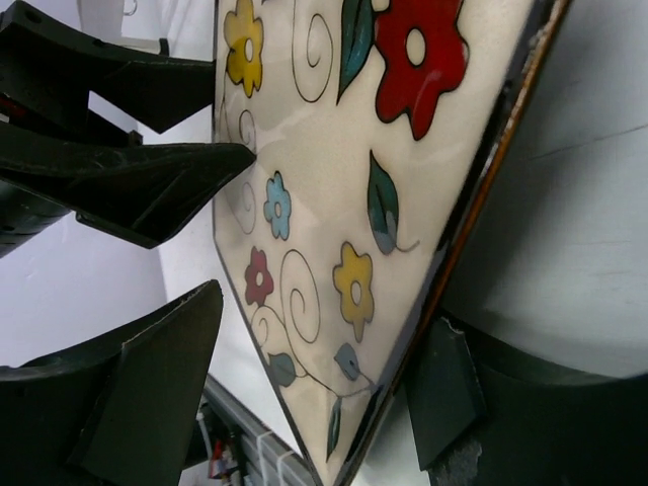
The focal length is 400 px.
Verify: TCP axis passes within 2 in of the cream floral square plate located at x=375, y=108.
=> No
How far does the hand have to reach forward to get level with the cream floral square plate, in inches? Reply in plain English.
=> 1.2 in or so.
